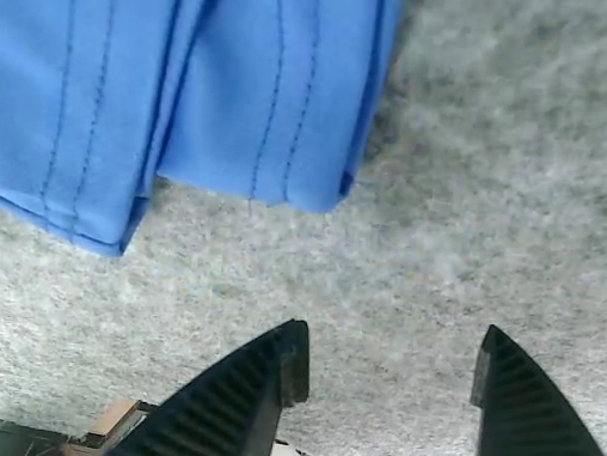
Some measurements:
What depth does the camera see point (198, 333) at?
Around 180 millimetres.
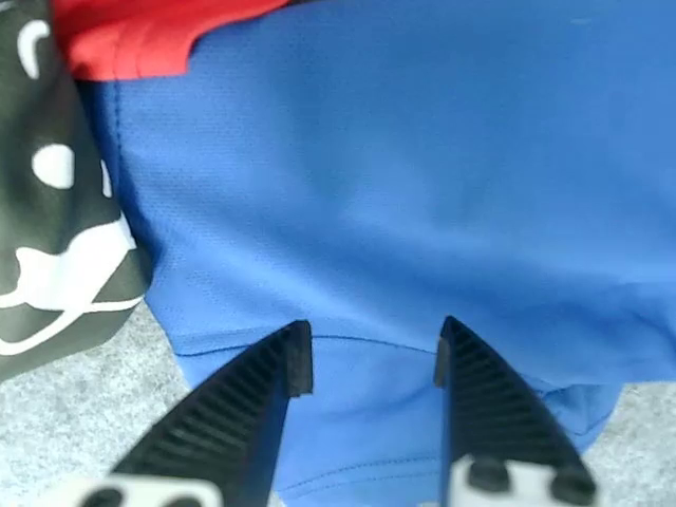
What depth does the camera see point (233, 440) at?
Around 87 millimetres.
